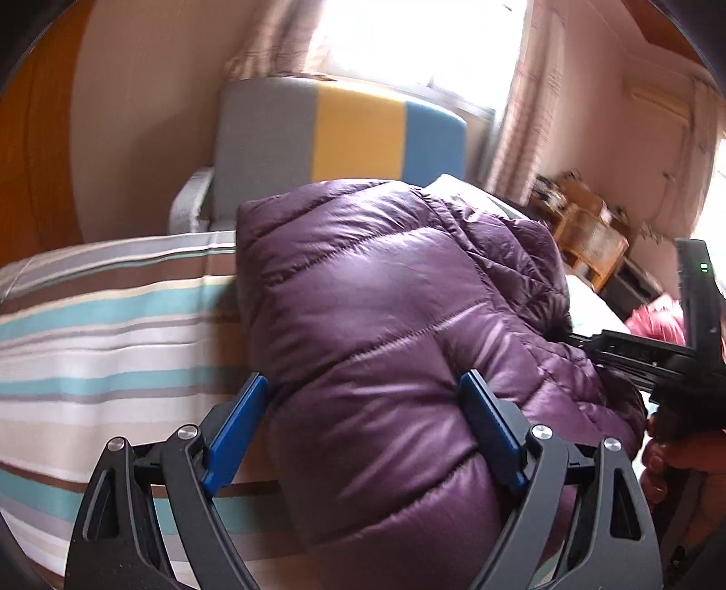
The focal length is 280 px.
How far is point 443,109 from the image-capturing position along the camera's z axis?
1071mm

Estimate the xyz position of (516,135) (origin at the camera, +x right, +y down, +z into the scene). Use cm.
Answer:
(90.2, -98.4, 125.0)

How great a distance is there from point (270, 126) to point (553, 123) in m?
1.941

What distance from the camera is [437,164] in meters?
1.148

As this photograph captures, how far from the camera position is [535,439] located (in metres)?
0.067

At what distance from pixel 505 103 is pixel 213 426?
1836 mm

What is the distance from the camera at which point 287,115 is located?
827 millimetres

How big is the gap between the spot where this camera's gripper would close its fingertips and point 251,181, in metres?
0.976

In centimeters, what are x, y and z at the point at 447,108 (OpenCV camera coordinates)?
(47.9, -109.8, 126.0)

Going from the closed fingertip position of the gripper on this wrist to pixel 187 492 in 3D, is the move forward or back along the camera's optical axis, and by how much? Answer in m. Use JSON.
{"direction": "back", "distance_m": 0.081}

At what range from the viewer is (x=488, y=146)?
1371mm

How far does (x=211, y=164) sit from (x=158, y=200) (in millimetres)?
393

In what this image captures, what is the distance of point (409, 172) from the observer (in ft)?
3.646

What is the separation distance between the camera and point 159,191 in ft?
3.296

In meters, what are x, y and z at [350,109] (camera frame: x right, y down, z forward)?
(-0.044, -0.743, 0.897)

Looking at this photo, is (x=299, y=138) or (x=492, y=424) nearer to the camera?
(x=492, y=424)

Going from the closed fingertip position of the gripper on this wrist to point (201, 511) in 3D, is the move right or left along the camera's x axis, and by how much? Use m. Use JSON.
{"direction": "left", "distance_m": 0.038}

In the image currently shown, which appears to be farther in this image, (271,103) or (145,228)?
(145,228)

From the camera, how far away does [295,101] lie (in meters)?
0.813

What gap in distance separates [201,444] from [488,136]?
1850 mm

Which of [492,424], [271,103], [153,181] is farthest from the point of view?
[153,181]

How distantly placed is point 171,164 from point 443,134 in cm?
127.3

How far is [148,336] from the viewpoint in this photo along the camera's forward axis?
183 mm

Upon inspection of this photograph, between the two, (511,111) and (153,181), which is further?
(511,111)

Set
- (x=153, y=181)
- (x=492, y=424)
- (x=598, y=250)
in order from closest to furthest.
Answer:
(x=492, y=424)
(x=153, y=181)
(x=598, y=250)

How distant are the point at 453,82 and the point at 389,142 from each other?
2.490ft

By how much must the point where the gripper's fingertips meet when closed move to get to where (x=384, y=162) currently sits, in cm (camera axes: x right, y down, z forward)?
(8.8, -60.8, 91.5)
